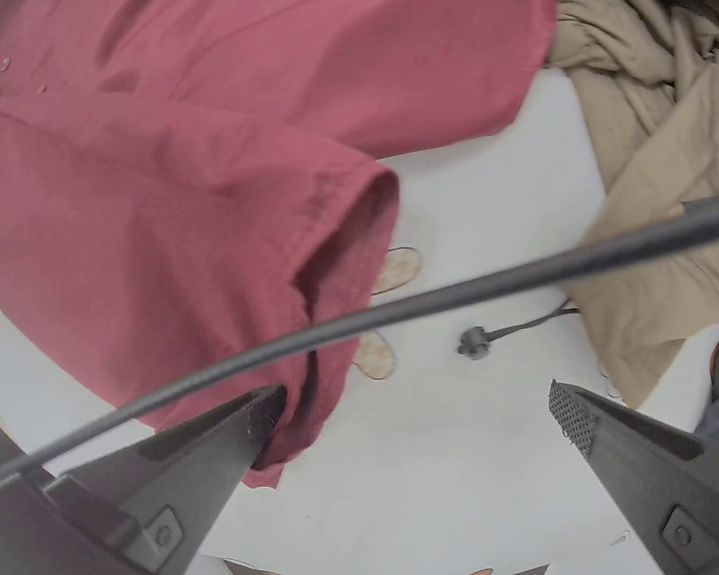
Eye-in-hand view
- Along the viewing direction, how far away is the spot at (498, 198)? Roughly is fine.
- Depth: 14cm.
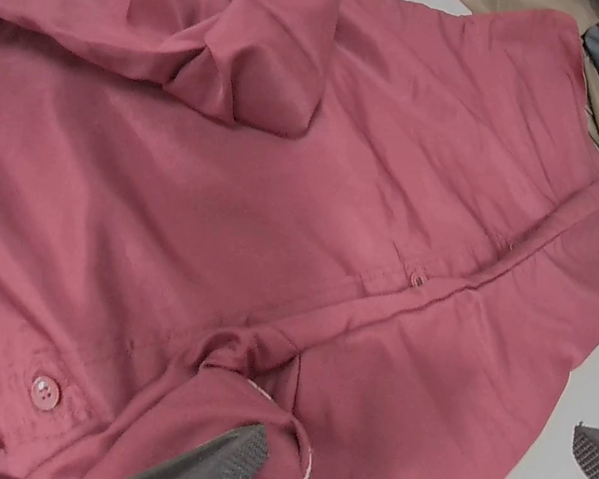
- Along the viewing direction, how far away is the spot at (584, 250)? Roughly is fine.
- Depth: 20cm.
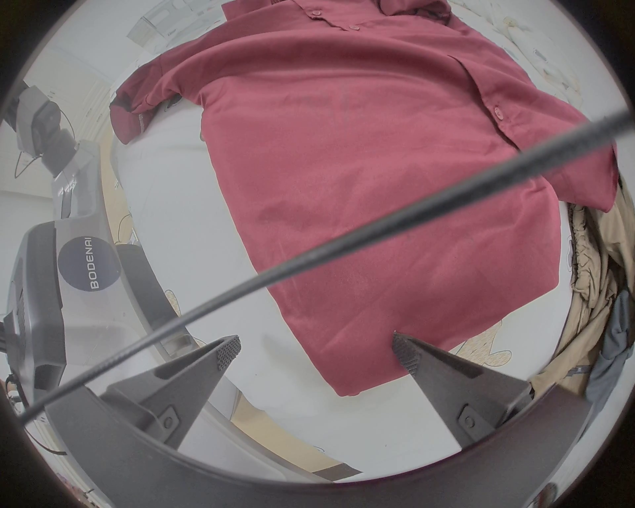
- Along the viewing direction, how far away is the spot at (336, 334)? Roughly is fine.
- Depth: 10cm.
